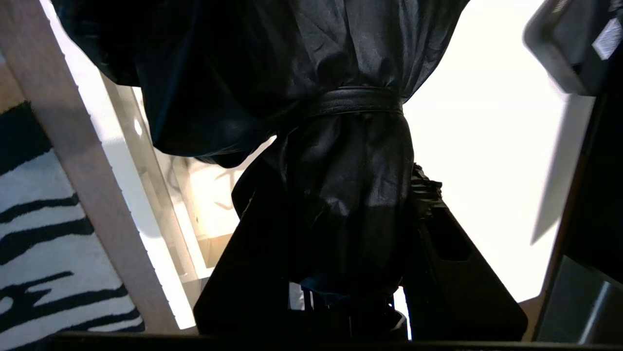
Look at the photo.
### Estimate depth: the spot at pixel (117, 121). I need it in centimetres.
Approx. 24.0 cm.

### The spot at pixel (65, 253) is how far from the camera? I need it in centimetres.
Approx. 67.2 cm.

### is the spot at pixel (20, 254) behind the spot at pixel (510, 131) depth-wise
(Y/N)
Y.

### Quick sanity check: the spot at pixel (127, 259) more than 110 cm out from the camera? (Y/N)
N.

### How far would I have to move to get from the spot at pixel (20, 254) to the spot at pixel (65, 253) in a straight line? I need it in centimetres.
Approx. 7.7 cm.

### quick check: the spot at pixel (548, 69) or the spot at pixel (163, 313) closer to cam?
The spot at pixel (548, 69).

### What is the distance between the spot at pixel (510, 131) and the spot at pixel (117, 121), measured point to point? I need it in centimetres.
Approx. 37.5 cm.

